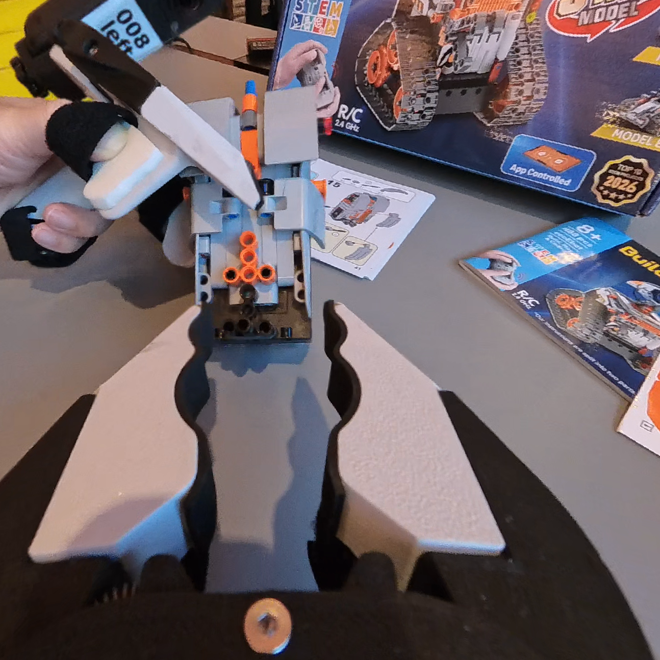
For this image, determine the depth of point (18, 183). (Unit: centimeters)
approximately 18.9cm
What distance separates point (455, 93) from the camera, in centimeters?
approximately 33.1cm
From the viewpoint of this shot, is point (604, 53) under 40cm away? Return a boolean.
true
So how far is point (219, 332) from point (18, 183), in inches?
approximately 5.1in
